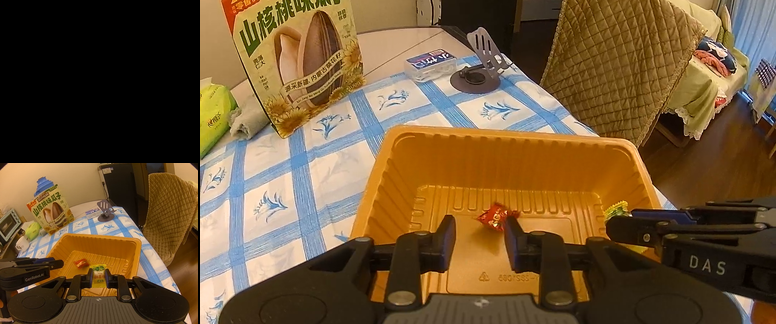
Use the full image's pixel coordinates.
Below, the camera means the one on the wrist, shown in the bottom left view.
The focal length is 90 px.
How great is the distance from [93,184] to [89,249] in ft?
3.253

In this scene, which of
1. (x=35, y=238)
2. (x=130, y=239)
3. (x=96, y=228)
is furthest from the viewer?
(x=35, y=238)

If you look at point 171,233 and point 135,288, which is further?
point 171,233

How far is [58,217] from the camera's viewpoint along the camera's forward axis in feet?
1.545

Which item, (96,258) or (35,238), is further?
(35,238)

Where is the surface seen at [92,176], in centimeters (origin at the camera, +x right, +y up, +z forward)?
(-7.9, 84.6, 84.9)

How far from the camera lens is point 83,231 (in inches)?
16.87

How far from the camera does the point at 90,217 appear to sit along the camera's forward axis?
48.6cm

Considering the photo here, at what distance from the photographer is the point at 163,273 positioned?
204 millimetres

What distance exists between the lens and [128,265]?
0.826 ft

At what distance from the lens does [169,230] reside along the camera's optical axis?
534 mm

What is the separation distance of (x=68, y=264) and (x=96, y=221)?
264mm

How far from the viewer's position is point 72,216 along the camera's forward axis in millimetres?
531

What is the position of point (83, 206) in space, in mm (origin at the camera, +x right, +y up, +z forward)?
(-116, 332, 667)

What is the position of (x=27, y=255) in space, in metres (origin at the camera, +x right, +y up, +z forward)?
(-0.455, -0.041, 0.458)

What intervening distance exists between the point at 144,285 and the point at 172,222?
650 millimetres

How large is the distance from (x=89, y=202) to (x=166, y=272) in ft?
2.398

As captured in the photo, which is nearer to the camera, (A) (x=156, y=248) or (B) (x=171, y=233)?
(B) (x=171, y=233)

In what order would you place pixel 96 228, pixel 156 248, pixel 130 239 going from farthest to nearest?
pixel 156 248 > pixel 96 228 > pixel 130 239

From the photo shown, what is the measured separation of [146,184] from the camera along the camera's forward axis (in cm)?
178.3

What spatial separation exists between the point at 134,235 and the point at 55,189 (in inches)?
17.42

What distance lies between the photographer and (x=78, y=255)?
332 millimetres

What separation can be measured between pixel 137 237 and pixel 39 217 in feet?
1.582
